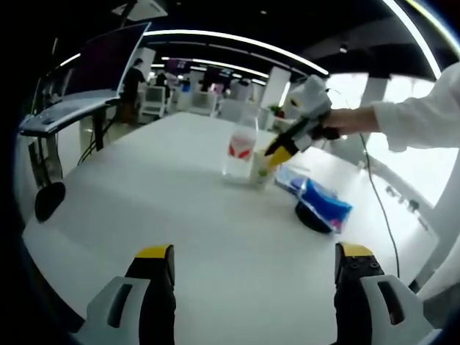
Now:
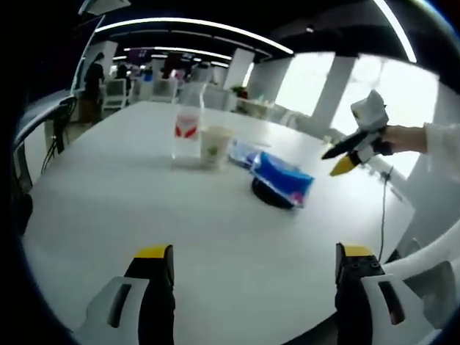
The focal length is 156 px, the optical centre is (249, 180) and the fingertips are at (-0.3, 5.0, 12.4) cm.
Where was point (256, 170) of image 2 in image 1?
[303, 196]
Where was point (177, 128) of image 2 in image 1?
[231, 148]
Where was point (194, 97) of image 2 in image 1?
[247, 119]
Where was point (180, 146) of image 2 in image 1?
[232, 165]
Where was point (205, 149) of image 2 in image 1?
[255, 170]
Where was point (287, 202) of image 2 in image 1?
[327, 227]
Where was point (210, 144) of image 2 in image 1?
[261, 167]
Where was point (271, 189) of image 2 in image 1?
[314, 215]
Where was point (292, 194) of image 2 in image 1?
[331, 221]
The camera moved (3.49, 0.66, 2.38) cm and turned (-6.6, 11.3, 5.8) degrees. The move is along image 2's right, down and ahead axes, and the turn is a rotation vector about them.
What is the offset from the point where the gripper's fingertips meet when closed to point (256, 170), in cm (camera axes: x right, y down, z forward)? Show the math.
In image 1: (303, 196)
Lens distortion: too large to triangulate
Depth by eye: about 31.5 cm
Right of the camera = (x - centre x) * depth / focal length = (256 - 249) * 31.5 / 156 = 1.4 cm
Down from the camera = (y - centre y) * depth / focal length = (170 - 180) * 31.5 / 156 = -2.0 cm
From the fingertips = (right, down, depth) - fingertips = (1.4, -2.0, 31.5) - (-0.3, 5.0, 12.4) = (1.7, -7.0, 19.1) cm
Between the fingers? no
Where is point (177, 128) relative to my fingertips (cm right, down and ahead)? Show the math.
In image 1: (231, 148)
Lens distortion: too large to triangulate
Depth by eye: about 27.5 cm
Right of the camera: about -14.3 cm
Down from the camera: about -10.2 cm
From the fingertips = (right, down, depth) - fingertips = (-14.3, -10.2, 27.5) - (-0.3, 5.0, 12.4) = (-14.0, -15.2, 15.1) cm
Between the fingers? no
